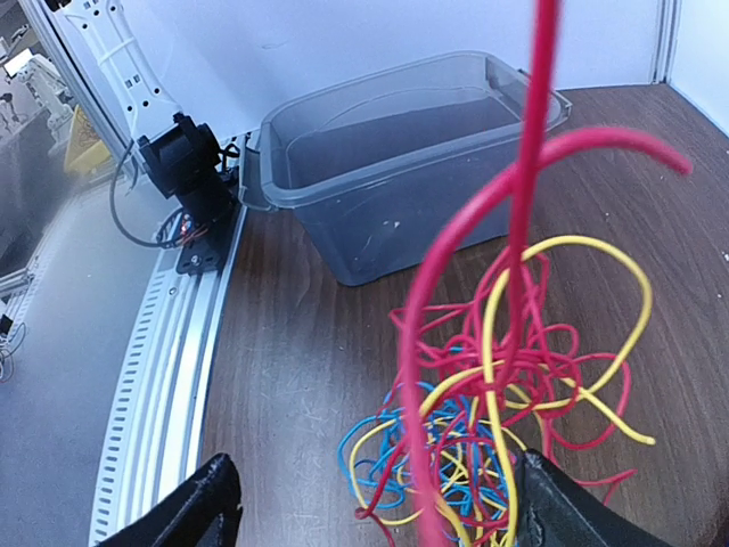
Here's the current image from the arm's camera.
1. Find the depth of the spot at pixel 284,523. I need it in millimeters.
239 millimeters
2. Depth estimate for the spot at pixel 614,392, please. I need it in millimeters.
241 millimeters
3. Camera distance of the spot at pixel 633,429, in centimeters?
22 centimeters
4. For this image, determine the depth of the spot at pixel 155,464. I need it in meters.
0.28 meters
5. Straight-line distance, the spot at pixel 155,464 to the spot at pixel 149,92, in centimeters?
37 centimeters
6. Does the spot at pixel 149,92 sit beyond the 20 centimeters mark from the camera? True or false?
True
